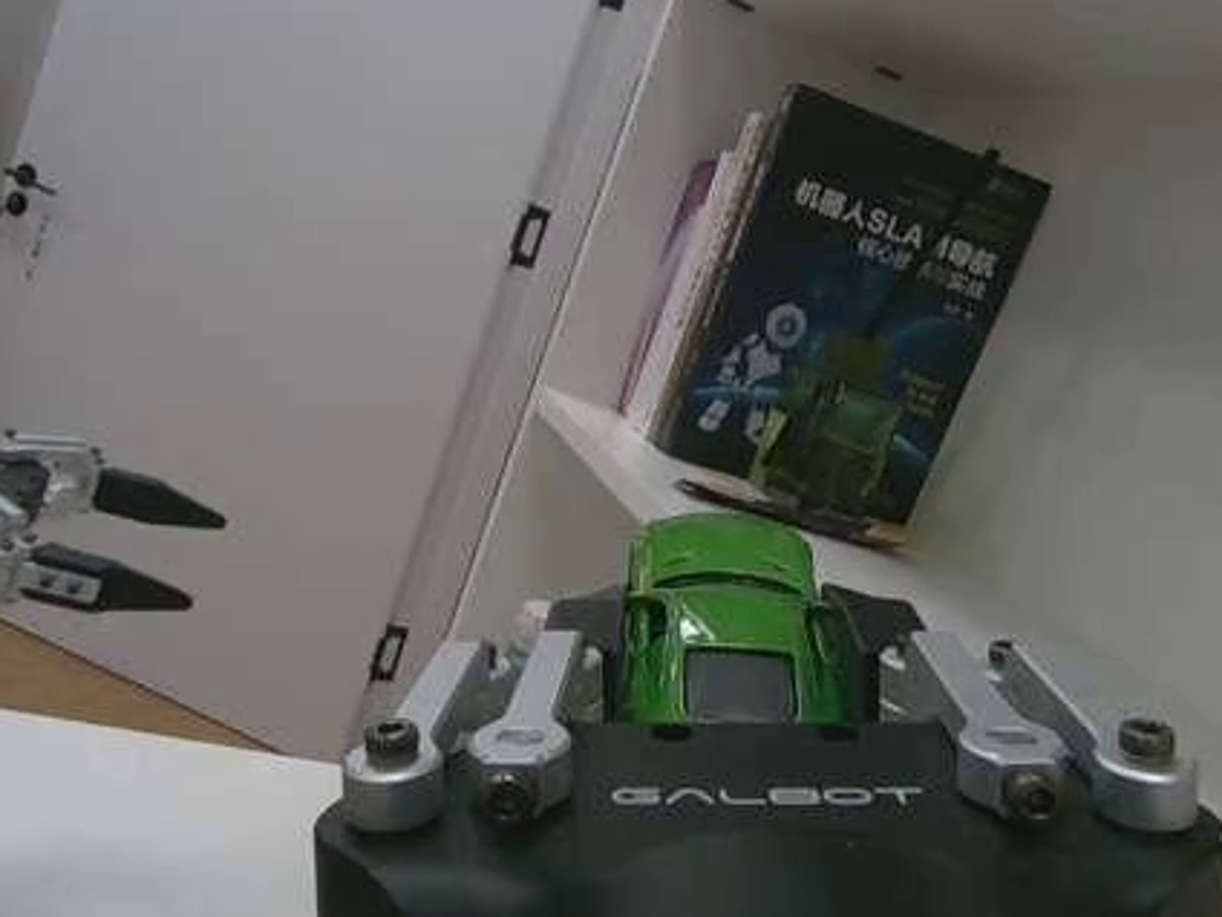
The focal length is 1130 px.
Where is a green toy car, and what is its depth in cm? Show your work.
Position in the image: (733, 632)
Endpoints: (623, 618), (837, 618)
Apparent size = 837 - 623 = 214 px
Physical size ≈ 3.7 cm
Distance = focal length · physical size / apparent size = 1130 · 3.7 / 214 = 19.5 cm
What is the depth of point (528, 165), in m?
2.278
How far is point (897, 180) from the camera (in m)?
0.748
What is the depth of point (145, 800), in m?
0.764
